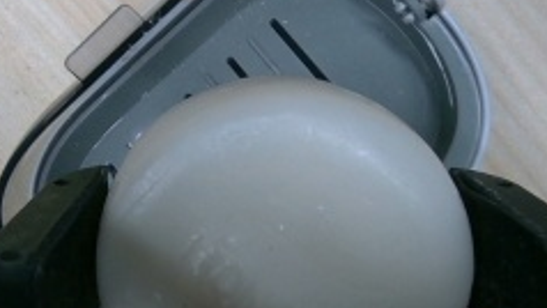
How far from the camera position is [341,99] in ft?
0.262

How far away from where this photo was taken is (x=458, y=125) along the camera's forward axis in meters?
0.171

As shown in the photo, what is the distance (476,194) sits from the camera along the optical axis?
0.090m

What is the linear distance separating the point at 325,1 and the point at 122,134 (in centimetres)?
8.2

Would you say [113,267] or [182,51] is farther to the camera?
[182,51]

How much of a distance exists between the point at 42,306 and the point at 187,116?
0.112ft

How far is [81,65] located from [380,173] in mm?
134

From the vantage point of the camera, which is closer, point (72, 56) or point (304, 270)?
point (304, 270)

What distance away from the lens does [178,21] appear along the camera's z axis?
16.4 cm

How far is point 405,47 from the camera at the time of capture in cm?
16.8

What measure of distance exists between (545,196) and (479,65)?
0.053 metres

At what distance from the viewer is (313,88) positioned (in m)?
0.080

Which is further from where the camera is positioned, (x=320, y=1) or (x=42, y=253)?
(x=320, y=1)

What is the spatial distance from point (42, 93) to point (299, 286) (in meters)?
0.141

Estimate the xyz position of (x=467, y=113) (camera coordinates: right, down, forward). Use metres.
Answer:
(0.064, -0.013, 0.171)

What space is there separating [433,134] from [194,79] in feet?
0.271

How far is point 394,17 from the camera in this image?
165 millimetres

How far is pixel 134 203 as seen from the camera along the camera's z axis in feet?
0.244

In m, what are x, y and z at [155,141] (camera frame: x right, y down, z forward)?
(-0.018, -0.002, 0.077)

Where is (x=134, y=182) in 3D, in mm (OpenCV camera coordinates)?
(-21, 4, 75)

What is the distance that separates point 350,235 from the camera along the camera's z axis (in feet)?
0.240
